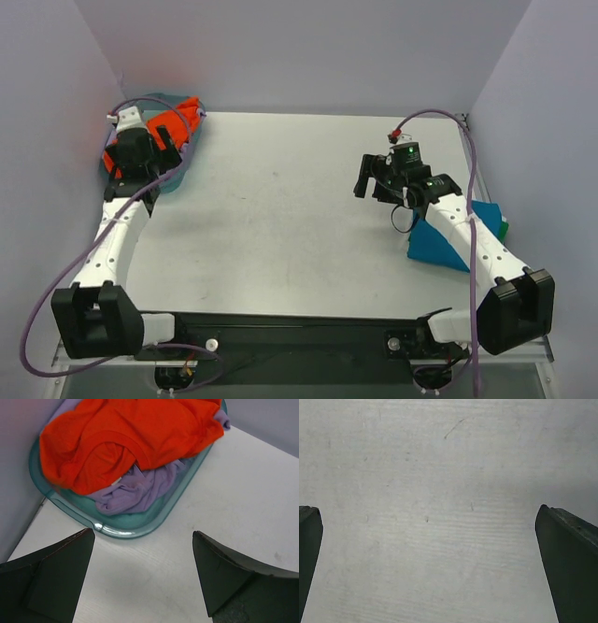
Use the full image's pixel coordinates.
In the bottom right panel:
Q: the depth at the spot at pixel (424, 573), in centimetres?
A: 33.6 centimetres
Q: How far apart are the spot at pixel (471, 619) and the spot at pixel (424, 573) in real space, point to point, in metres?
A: 0.053 metres
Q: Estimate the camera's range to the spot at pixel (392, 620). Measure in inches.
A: 13.9 inches
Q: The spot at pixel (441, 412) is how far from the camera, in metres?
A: 0.301 metres
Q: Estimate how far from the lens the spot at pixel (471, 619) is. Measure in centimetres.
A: 33.6 centimetres
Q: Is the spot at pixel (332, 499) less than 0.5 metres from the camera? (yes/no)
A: yes
